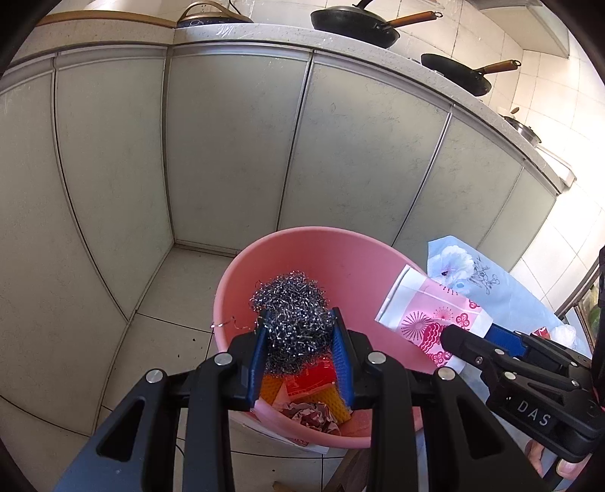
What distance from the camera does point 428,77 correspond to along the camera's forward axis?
1.271 feet

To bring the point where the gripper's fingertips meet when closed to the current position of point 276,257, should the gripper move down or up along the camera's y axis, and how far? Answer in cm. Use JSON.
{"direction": "up", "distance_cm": 3.4}

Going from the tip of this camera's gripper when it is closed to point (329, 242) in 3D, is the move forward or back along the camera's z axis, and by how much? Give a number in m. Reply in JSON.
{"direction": "forward", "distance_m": 0.137}

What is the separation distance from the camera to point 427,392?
0.062 metres

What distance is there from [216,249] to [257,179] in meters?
0.323

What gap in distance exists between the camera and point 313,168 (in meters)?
0.605

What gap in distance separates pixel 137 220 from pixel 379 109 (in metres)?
0.696

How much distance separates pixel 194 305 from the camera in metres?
0.665

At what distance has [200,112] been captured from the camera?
0.490m

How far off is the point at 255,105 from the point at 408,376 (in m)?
0.613

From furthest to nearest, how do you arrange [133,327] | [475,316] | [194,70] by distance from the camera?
[133,327], [194,70], [475,316]

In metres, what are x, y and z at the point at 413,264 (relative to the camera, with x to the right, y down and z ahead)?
(0.128, 0.009, 0.245)

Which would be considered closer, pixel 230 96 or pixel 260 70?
pixel 260 70

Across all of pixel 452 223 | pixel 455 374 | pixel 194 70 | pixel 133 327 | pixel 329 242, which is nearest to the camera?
pixel 455 374

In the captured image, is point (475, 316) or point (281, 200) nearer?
point (475, 316)

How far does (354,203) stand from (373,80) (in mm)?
364

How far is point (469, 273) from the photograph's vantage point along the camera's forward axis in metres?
0.259

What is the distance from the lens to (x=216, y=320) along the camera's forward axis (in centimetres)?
14.9

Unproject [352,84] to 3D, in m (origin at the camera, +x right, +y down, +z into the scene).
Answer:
(0.127, -0.418, 0.445)

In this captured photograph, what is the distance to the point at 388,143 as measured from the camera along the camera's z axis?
1.774ft

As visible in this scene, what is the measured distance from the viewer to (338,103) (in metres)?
0.481

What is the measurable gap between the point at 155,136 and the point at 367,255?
617mm

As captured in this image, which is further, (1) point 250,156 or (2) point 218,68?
(1) point 250,156

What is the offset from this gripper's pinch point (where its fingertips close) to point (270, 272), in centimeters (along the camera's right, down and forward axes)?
(-3.2, -1.9, 11.9)

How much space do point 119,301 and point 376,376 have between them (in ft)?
2.138

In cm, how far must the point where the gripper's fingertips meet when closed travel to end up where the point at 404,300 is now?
8.0

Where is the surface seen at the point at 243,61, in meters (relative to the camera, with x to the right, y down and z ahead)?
(-0.139, -0.473, 0.406)
